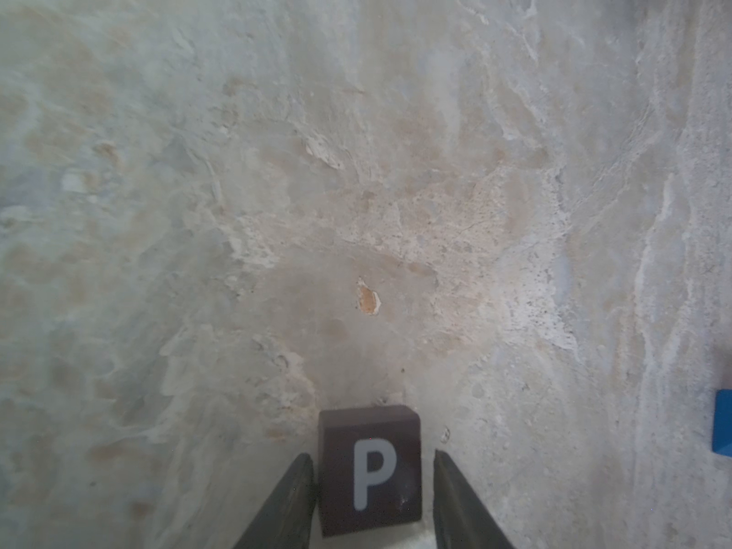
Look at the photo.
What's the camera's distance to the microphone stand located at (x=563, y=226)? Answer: Not in frame
Give the depth of the marble floor located at (x=377, y=190) relative to the camera. Answer: 10.6 centimeters
